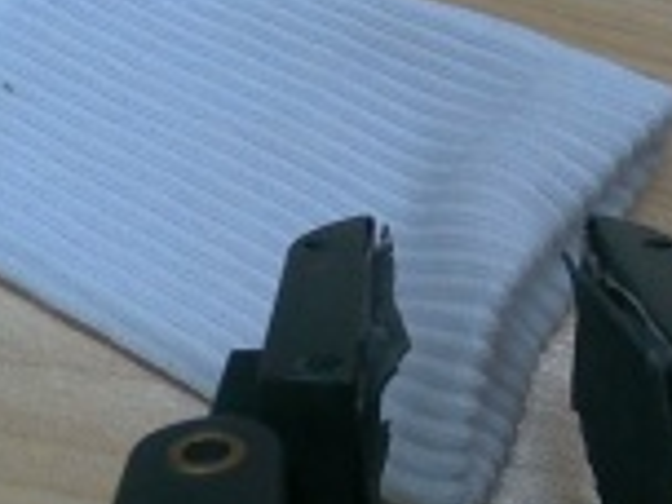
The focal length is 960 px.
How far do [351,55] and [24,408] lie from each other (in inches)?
2.90

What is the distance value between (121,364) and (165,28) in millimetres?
59

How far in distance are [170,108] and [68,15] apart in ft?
0.091

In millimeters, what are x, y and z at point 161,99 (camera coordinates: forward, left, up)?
(160, 28, 25)

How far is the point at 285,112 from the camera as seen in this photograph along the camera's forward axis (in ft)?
0.507

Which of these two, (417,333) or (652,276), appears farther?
(417,333)

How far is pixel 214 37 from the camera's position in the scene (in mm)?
163

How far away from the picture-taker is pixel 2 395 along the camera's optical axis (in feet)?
0.464

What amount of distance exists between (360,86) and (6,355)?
0.067 metres

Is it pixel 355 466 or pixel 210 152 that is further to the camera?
pixel 210 152

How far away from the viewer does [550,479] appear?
0.401ft

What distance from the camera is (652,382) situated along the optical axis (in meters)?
0.075

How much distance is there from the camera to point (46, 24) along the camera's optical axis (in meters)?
0.168

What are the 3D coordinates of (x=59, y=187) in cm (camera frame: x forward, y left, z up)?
(15.4, 4.3, 1.0)

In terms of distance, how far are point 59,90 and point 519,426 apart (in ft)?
0.314

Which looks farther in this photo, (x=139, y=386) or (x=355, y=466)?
(x=139, y=386)

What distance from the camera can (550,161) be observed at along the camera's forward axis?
11.9cm

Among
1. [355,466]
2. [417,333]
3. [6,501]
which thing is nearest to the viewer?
[355,466]

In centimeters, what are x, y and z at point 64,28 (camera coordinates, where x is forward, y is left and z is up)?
(16.7, 4.6, 3.8)

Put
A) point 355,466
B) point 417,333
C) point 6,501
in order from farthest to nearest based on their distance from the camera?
point 6,501 → point 417,333 → point 355,466

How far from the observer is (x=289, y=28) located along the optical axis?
161mm

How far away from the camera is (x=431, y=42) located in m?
0.153
